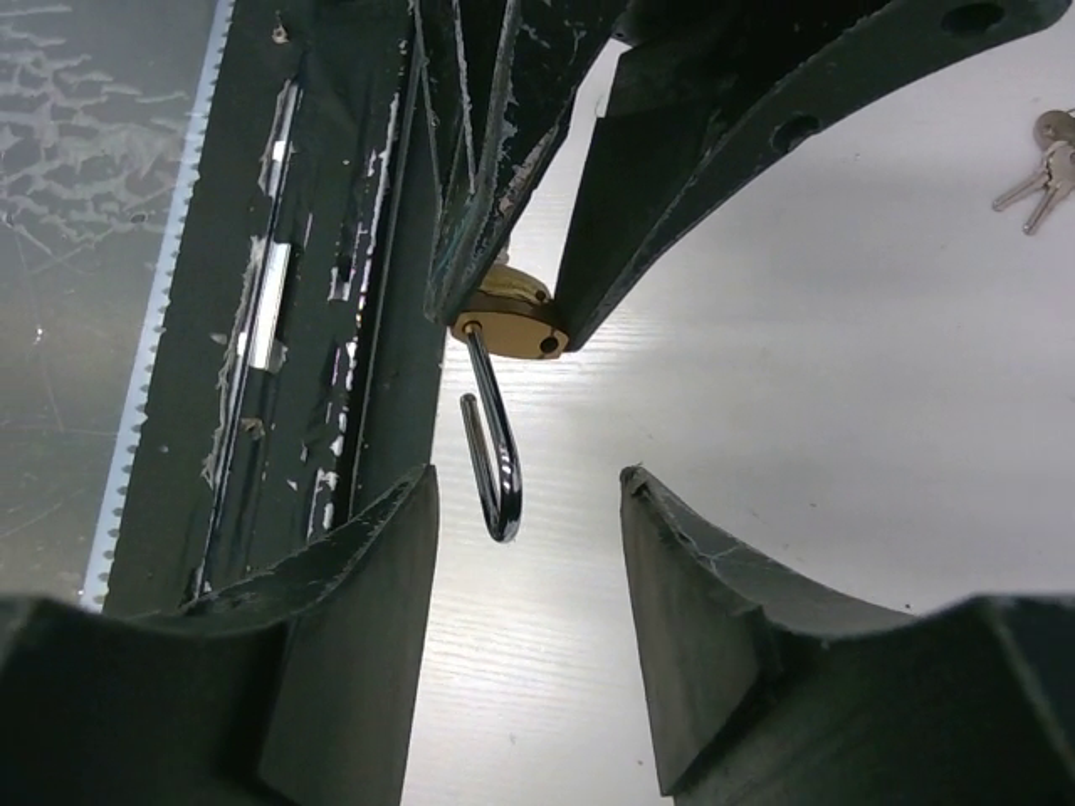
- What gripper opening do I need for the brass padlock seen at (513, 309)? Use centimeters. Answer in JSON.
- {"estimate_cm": 2.6}
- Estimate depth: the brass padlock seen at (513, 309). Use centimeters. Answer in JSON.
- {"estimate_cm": 15.3}
